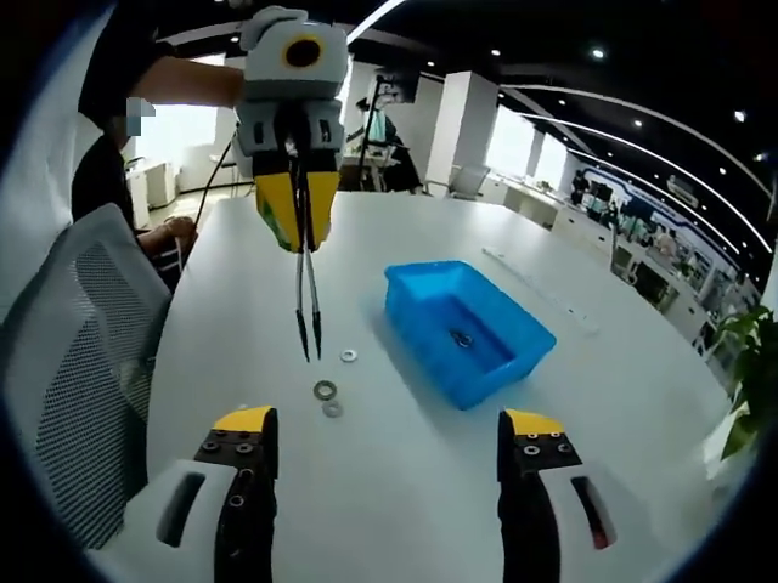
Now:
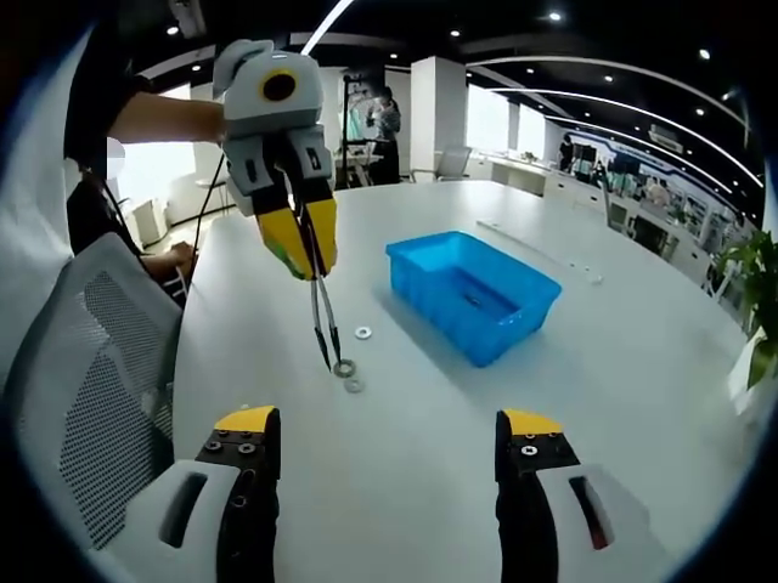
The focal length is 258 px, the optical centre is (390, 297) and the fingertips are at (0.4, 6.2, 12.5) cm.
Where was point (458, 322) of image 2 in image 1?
[446, 360]
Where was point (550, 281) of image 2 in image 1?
[546, 332]
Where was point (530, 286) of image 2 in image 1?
[525, 333]
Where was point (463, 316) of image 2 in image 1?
[452, 354]
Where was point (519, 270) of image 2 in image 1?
[517, 314]
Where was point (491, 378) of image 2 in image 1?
[472, 422]
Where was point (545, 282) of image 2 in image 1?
[541, 332]
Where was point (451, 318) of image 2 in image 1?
[439, 355]
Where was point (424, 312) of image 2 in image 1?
[413, 344]
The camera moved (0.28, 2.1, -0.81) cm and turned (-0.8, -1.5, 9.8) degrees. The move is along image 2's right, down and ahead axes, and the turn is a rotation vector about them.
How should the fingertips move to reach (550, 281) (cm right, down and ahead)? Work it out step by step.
In image 1: (546, 332)
Lens distortion: too large to triangulate
Depth by eye ~ 23.3 cm
Right of the camera ~ 16.8 cm
Down from the camera ~ -1.7 cm
Offset = (right, down, depth) - fingertips = (16.8, -1.7, 23.3) - (0.4, 6.2, 12.5) = (16.4, -7.9, 10.8) cm
Between the fingers? no
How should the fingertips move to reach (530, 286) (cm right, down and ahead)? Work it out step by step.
In image 1: (525, 333)
Lens distortion: too large to triangulate
Depth by eye ~ 25.6 cm
Right of the camera ~ 15.6 cm
Down from the camera ~ -1.3 cm
Offset = (right, down, depth) - fingertips = (15.6, -1.3, 25.6) - (0.4, 6.2, 12.5) = (15.2, -7.5, 13.1) cm
Between the fingers? no
